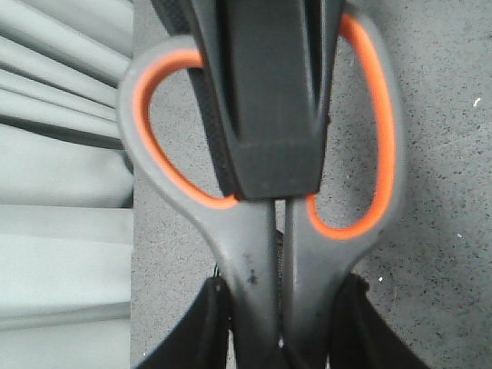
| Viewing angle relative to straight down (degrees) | 42° |
